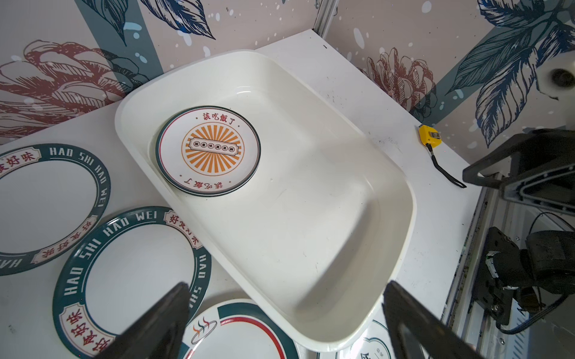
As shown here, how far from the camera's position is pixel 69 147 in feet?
1.06

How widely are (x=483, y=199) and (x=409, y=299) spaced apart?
663 mm

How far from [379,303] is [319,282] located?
0.333ft

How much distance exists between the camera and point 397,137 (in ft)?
1.84

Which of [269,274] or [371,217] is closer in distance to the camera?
[269,274]

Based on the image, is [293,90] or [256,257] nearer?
[256,257]

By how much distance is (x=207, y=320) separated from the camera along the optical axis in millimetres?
273

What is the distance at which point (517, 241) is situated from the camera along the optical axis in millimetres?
497

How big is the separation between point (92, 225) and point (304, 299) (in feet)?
1.08

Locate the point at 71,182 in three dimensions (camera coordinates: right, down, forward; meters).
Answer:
(-0.331, 0.011, 0.310)

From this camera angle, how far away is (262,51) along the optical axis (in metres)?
0.58

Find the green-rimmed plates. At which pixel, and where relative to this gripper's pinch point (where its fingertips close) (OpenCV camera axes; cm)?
(131, 273), offset (-21.6, 7.8, 18.6)

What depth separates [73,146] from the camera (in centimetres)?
32.5

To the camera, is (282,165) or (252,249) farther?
(282,165)

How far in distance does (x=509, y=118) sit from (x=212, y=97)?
2.458 ft

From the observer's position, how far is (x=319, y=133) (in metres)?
0.45

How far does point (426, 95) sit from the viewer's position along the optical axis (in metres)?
0.63

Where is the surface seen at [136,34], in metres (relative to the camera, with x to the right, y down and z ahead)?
(-0.275, -0.243, 0.370)
